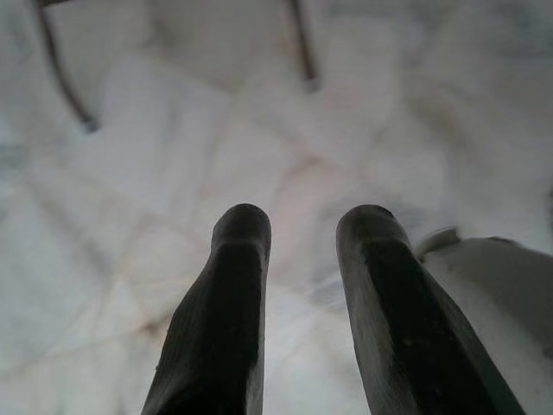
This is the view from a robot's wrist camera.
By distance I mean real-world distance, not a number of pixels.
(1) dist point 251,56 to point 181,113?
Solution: 18.3 cm
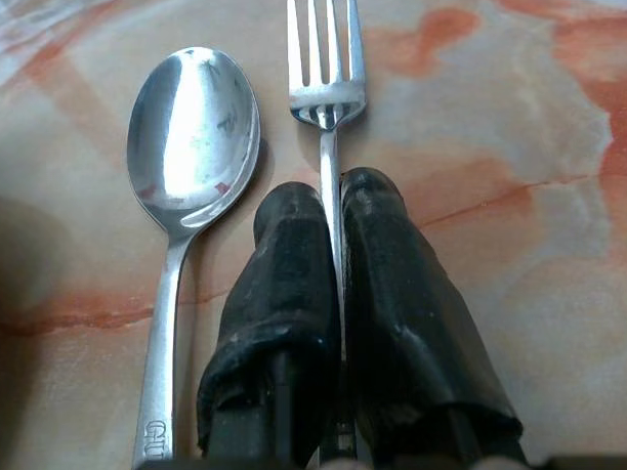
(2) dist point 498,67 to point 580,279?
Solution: 7.7 cm
